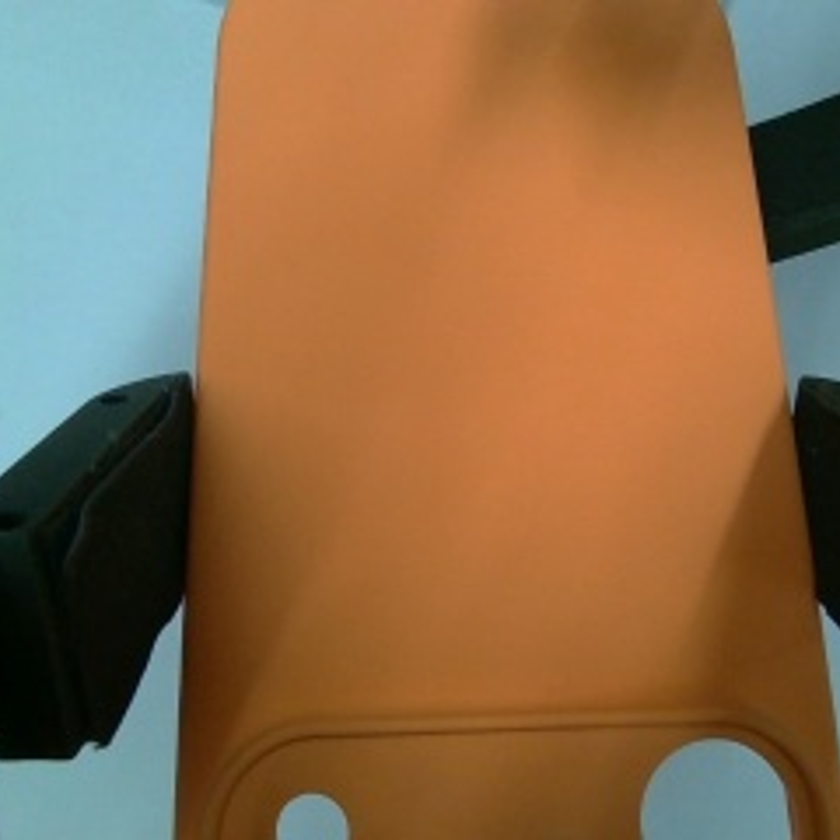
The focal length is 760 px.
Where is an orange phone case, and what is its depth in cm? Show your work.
Pixel: (502, 589)
Edge pixels: (201, 420), (789, 420)
Size in the image = 789 - 201 = 588 px
Real size ~ 6.7 cm
Depth = focal length * real size / size in the image = 760 * 6.7 / 588 = 8.7 cm
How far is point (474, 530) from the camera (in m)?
0.083
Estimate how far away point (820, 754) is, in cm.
7.9
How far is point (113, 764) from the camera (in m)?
0.202
